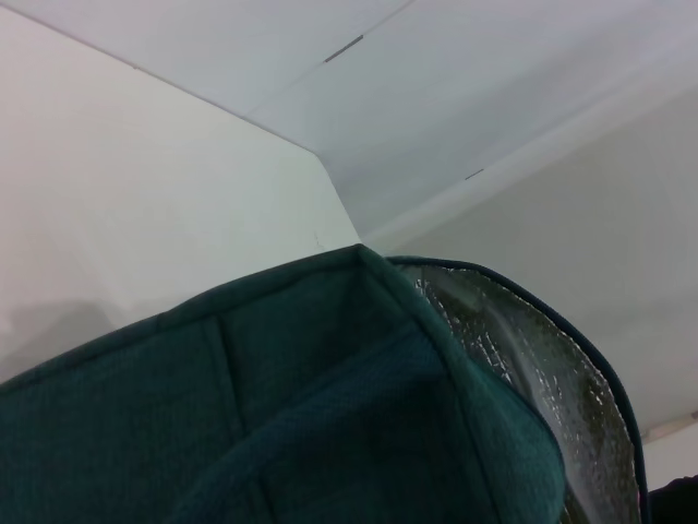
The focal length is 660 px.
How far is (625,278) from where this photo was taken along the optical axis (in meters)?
1.434

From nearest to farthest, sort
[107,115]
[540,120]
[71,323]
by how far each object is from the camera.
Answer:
[71,323] < [107,115] < [540,120]

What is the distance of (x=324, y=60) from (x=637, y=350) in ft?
3.675

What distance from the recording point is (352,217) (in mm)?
1183

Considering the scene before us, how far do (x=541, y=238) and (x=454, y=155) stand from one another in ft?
1.580

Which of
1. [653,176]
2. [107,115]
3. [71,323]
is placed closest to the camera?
[71,323]

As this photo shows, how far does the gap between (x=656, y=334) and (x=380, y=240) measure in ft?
2.038

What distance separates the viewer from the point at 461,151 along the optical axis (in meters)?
1.078

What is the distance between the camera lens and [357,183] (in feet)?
3.309

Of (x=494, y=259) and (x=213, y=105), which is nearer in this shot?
(x=213, y=105)

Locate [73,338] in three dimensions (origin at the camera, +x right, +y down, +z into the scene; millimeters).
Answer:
(-123, 34, 308)

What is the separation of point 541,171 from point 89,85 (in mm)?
1185

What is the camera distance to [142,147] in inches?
17.97

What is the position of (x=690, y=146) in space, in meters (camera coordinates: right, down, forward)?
(0.716, -0.243, 1.379)

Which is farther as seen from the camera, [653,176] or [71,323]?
[653,176]

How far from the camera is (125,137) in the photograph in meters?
0.444

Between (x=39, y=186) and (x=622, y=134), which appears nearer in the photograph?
(x=39, y=186)

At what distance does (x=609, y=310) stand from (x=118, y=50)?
124.1cm

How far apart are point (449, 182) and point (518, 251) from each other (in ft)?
1.109

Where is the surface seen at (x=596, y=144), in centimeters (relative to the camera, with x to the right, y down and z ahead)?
(53.9, -25.6, 142.3)

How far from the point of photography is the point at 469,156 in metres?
1.125

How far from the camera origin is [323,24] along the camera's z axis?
0.558 meters

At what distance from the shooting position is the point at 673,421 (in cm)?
144.3
